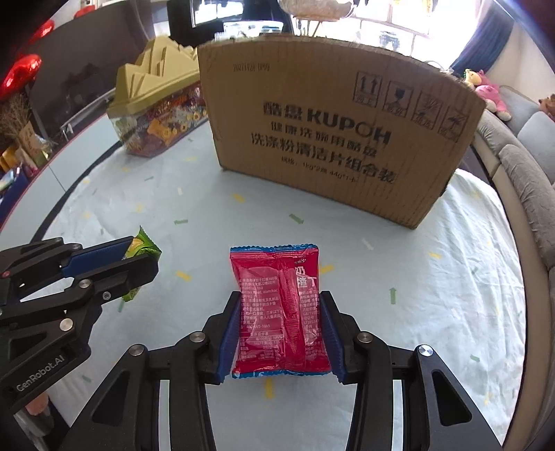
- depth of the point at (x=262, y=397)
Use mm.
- Approx. 113 mm
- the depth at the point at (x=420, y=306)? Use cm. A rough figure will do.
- Approx. 15 cm
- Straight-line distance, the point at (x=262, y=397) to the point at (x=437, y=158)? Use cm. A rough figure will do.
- Approx. 21 cm
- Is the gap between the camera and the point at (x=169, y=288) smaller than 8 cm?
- No
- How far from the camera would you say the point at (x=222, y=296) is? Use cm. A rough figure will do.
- Approx. 16 cm
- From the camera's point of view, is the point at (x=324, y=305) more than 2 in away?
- Yes
